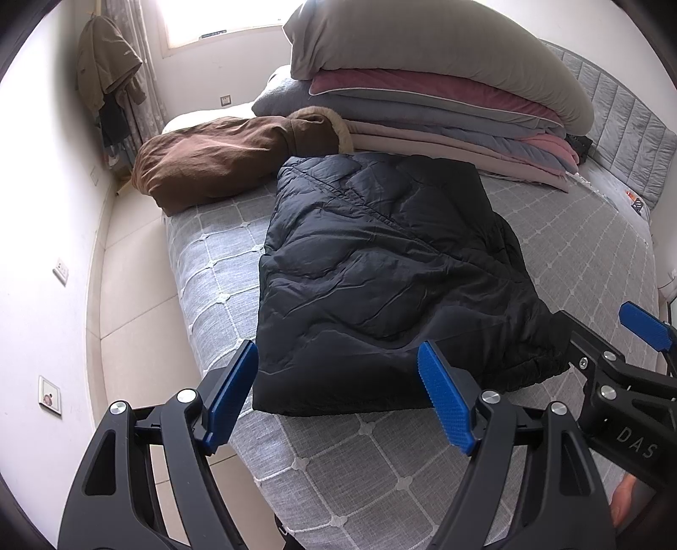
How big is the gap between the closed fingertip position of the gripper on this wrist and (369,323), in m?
0.05

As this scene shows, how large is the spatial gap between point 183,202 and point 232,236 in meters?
0.15

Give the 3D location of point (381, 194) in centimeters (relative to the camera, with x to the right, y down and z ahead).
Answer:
(4.4, -8.4, 25.0)

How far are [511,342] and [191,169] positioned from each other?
0.52m

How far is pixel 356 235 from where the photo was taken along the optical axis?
0.22 meters

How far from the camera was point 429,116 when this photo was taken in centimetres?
47.3

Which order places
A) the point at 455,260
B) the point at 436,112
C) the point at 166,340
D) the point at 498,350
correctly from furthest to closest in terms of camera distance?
1. the point at 166,340
2. the point at 436,112
3. the point at 455,260
4. the point at 498,350

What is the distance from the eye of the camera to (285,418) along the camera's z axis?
222 mm

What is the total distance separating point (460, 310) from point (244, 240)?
315 mm

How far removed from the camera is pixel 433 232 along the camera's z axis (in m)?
0.23

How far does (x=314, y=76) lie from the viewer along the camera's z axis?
0.42 metres

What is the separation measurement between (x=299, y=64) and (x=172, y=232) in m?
0.39

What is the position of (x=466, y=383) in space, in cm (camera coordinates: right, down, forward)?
(4.5, 3.6, 7.8)

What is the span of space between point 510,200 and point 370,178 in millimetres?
424

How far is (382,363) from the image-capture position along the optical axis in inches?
6.29

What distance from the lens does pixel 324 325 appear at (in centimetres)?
18.0

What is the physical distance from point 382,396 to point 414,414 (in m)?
0.10

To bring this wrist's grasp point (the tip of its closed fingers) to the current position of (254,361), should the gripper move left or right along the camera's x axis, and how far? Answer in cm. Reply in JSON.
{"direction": "left", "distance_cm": 3.5}

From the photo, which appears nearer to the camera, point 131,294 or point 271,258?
point 271,258

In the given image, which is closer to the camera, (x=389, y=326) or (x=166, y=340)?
(x=389, y=326)

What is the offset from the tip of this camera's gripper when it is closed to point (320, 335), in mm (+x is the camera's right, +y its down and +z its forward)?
(-11, 4, 46)

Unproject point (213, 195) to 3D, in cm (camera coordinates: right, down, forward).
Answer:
(-22.4, -15.1, 42.6)

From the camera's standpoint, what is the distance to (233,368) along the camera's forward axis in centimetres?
8.8

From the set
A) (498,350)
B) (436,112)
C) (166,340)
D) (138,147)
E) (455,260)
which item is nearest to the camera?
(498,350)

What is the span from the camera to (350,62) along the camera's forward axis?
0.37m

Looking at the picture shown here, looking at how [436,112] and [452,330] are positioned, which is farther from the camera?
[436,112]

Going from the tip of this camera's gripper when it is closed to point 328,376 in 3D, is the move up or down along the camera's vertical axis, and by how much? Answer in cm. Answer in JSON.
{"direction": "down", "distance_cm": 3.0}
